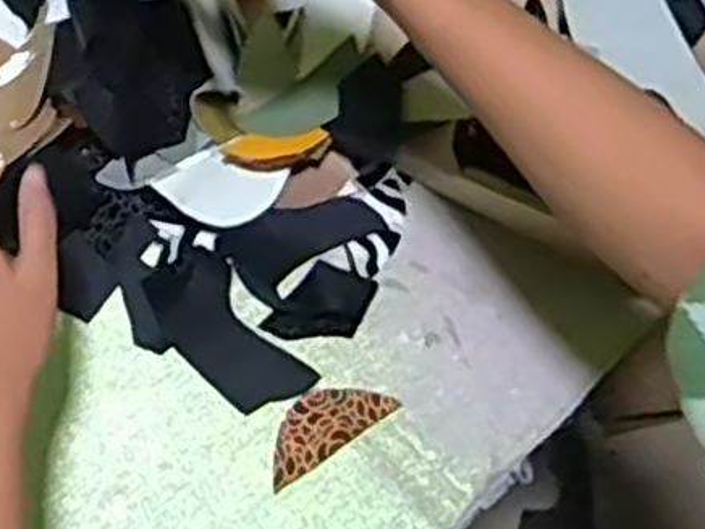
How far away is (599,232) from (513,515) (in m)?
1.078

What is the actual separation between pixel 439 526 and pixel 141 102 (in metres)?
0.338

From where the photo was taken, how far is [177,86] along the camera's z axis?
0.689 metres

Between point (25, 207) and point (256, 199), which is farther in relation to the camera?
point (256, 199)

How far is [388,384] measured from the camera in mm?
751

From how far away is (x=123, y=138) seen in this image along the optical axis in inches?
27.46

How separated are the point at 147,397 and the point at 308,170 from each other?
194 millimetres

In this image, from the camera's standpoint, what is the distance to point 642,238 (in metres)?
0.483

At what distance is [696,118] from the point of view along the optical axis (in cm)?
76.5

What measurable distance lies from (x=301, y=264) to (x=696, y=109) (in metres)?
0.280

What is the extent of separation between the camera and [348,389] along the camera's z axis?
0.742 metres

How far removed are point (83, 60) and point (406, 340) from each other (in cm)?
29.2

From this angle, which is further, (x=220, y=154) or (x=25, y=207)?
(x=220, y=154)

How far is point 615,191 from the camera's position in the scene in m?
0.484

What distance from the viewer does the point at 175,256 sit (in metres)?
0.737

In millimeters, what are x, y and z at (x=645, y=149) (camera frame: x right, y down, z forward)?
(120, -49, 478)

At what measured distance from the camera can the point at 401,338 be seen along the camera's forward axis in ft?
2.494

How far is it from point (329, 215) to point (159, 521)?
0.238m

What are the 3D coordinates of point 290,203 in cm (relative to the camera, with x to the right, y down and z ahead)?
(-4.4, -4.3, 75.4)

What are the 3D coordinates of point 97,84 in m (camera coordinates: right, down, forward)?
(-0.163, -0.116, 0.671)

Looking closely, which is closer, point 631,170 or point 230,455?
point 631,170
